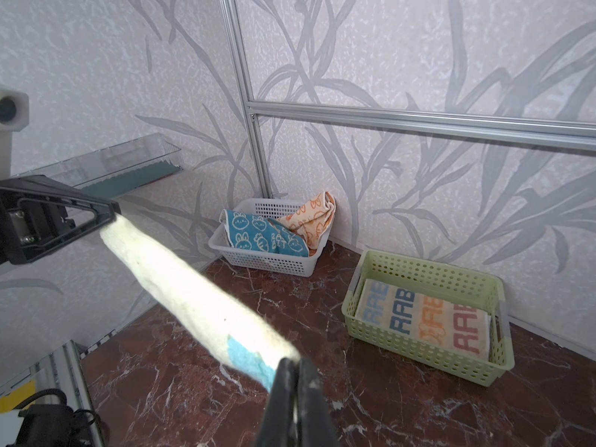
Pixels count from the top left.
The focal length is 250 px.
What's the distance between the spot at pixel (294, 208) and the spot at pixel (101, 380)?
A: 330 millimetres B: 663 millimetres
B
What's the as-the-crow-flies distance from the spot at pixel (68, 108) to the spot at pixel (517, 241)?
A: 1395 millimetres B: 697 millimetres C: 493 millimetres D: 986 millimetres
D
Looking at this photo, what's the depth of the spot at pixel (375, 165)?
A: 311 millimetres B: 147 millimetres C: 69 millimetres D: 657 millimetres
D
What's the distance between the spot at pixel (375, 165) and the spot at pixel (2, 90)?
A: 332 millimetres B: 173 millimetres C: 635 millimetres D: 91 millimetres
C
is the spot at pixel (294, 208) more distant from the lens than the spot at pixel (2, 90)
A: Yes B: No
A
